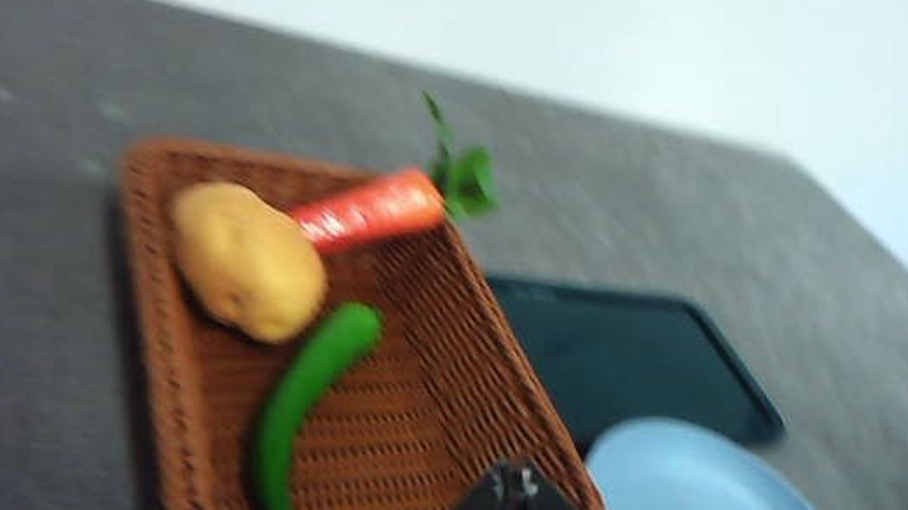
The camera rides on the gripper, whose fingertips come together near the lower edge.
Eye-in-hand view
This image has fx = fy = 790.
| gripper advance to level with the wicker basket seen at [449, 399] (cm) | 29.7 |
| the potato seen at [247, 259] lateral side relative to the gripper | left |
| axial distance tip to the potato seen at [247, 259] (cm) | 26.4 |
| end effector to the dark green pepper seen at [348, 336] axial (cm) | 27.9 |
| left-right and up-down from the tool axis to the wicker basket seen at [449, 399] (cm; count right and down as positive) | -3.7, 12.5 |
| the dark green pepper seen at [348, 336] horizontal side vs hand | left |
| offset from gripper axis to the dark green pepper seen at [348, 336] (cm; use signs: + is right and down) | -8.8, 7.9 |
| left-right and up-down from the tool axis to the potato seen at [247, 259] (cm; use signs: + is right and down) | -13.2, 3.3 |
